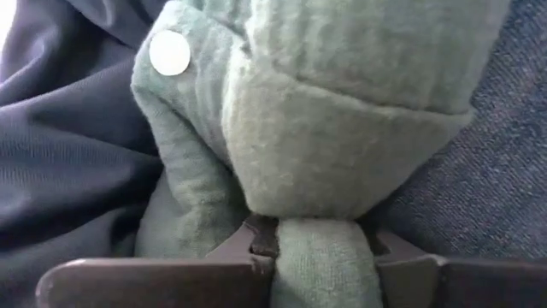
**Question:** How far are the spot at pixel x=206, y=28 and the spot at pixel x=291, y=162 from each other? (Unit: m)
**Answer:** 0.044 meters.

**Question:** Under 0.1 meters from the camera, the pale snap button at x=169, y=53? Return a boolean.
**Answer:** True

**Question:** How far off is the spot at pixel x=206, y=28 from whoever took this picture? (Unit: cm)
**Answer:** 7.6 centimeters.

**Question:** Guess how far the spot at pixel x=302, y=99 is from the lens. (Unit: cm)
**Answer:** 6.6 centimeters.

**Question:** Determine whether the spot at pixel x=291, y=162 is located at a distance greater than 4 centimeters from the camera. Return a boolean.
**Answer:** True

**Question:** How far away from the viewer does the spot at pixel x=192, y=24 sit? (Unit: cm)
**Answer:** 7.6 centimeters.

